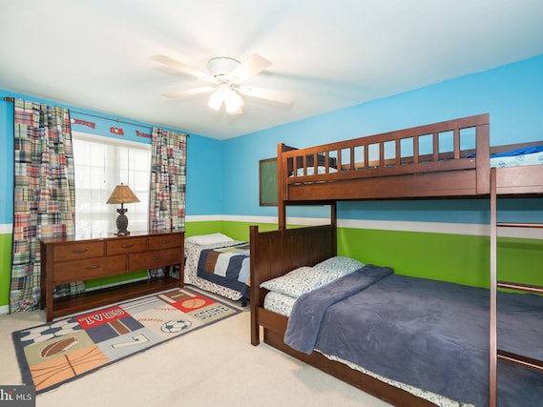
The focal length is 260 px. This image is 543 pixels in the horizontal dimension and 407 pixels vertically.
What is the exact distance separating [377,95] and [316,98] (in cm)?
69

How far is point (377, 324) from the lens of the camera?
5.40ft

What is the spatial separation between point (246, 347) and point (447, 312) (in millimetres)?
1594

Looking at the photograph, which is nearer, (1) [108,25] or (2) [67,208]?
(1) [108,25]

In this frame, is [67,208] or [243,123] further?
[243,123]

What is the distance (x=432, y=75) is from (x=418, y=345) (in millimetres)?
2421

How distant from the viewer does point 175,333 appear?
2520 mm

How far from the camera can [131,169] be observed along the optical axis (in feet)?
12.7

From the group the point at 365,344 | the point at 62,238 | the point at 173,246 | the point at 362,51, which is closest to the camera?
the point at 365,344

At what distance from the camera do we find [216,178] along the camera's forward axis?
4.90 m

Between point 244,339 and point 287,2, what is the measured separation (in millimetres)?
2649

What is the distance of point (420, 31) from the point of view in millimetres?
1905

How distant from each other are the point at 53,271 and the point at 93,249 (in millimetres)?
384

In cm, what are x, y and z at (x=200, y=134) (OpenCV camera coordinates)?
(-124, -121, 464)

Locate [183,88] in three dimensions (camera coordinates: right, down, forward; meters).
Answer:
(-0.95, -1.25, 2.85)

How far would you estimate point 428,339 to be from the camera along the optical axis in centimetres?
146

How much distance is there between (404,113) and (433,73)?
476mm

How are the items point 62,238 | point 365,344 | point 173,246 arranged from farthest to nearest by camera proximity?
point 173,246
point 62,238
point 365,344

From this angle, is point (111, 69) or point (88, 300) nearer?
point (111, 69)

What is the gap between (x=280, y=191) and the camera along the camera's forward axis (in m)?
2.55

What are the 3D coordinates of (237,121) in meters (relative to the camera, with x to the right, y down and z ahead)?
(-0.51, -1.22, 3.93)

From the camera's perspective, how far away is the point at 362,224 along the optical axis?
3168 mm

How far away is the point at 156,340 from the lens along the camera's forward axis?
2383 mm
